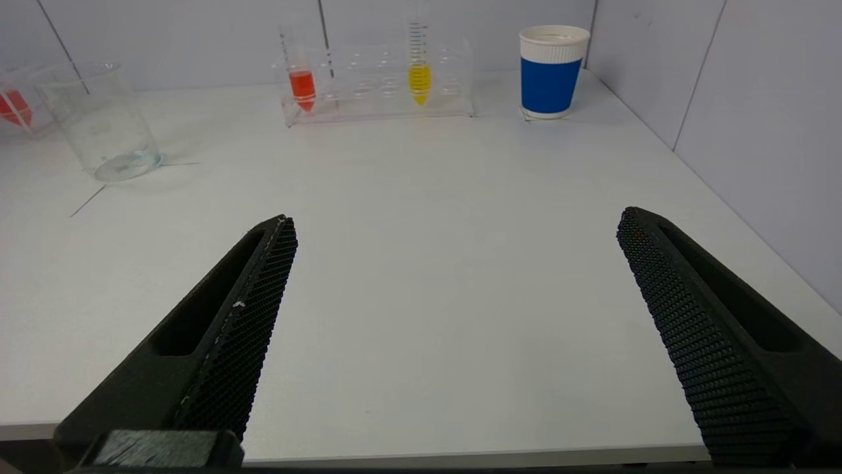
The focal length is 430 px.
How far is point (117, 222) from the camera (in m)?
0.392
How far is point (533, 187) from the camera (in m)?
0.403
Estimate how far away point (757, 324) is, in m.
0.084
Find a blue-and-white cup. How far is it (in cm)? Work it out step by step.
Location: (554, 43)
Edge pixels: (521, 72), (578, 72)
Apparent span = 578 - 521 = 57 px
Real span: about 6.4 cm
Distance from the camera = focal length * real span / apparent span = 430 * 6.4 / 57 = 48.3 cm
